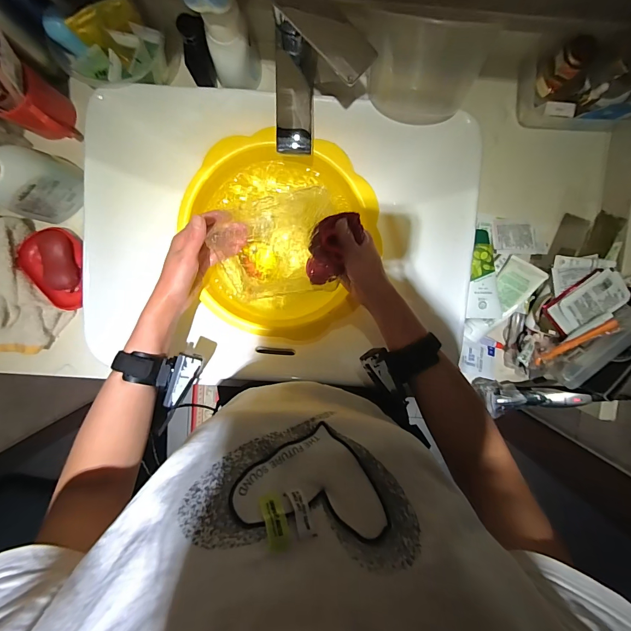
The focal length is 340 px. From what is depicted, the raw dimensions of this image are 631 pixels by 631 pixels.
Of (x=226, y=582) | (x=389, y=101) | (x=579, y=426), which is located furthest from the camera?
(x=579, y=426)

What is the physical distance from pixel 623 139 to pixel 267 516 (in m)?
0.694

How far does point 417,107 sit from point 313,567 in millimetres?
520

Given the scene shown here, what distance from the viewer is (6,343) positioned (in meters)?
0.537

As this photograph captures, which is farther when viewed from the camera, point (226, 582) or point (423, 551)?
point (423, 551)

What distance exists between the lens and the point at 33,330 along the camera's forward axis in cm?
52.7

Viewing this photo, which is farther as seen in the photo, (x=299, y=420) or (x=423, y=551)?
(x=299, y=420)

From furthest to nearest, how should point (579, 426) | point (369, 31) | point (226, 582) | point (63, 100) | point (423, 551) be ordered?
point (579, 426)
point (63, 100)
point (369, 31)
point (423, 551)
point (226, 582)

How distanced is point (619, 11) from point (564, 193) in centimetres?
22.5

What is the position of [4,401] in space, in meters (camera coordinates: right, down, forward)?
(-0.576, 0.158, 0.628)

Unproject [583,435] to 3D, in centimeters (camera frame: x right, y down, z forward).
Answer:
(45.1, 20.2, 58.3)

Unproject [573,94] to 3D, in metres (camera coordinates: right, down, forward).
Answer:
(0.379, -0.325, 0.500)

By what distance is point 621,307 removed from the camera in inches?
18.66

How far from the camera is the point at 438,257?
511 mm

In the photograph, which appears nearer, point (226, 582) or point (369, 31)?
point (226, 582)

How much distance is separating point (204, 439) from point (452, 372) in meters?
0.287

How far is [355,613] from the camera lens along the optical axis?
0.634 feet

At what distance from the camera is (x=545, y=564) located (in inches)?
10.10

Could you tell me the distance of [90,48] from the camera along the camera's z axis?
1.424 ft

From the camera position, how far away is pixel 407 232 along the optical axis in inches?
21.30

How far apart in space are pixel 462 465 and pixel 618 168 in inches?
20.14

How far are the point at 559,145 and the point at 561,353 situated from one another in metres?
0.319

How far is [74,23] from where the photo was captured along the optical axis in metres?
0.405
